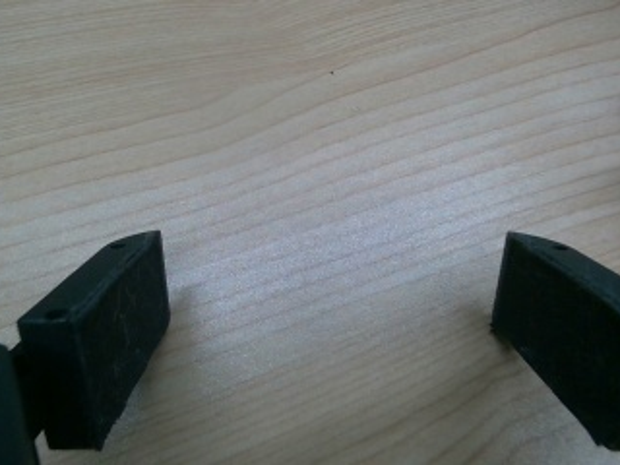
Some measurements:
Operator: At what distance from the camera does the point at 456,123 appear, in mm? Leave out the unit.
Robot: 134
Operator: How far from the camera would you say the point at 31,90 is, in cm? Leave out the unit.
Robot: 13.5
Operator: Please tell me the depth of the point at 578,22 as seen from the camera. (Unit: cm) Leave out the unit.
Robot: 16.0
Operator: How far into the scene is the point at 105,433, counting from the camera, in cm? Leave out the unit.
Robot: 6.4
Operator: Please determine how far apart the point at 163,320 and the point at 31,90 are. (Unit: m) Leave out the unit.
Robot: 0.099
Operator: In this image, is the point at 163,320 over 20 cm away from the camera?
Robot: Nope.
